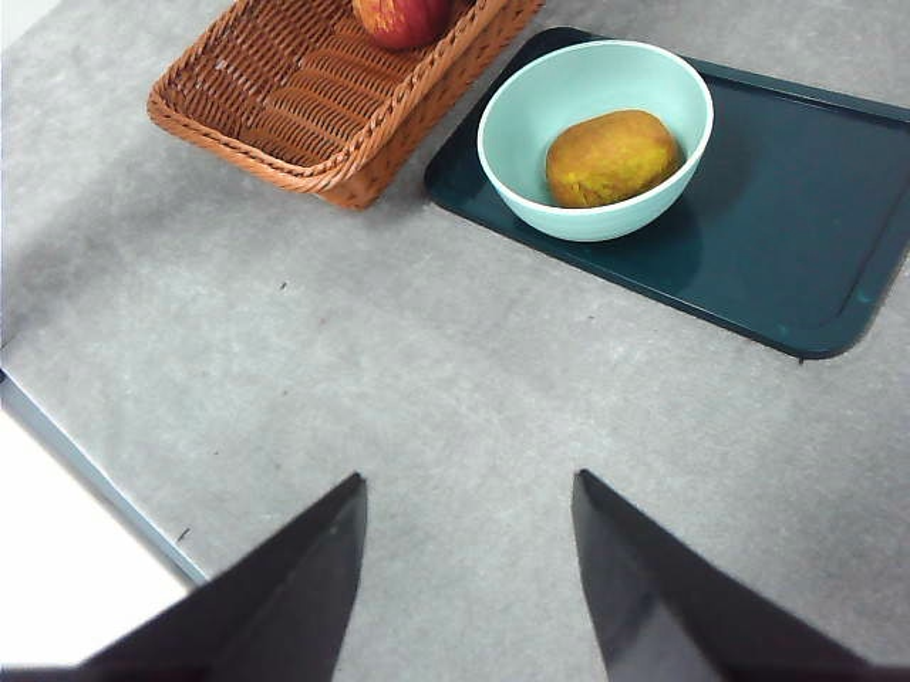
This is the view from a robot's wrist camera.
From the camera's view, is it false that the yellow-brown fruit is to the right of the gripper?
=> no
If the camera turned toward the yellow-brown fruit and badly overshot, from which edge of the view would the yellow-brown fruit leave, left or right?
=> left
Pulling the woven basket near 285,101 to centre it in the picture: is the trailing edge its left or right side?
=> left
